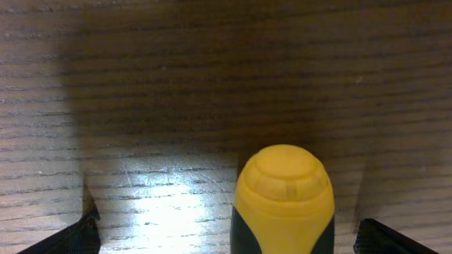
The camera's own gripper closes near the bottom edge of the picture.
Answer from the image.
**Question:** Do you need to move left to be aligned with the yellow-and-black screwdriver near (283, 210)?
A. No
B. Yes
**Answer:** A

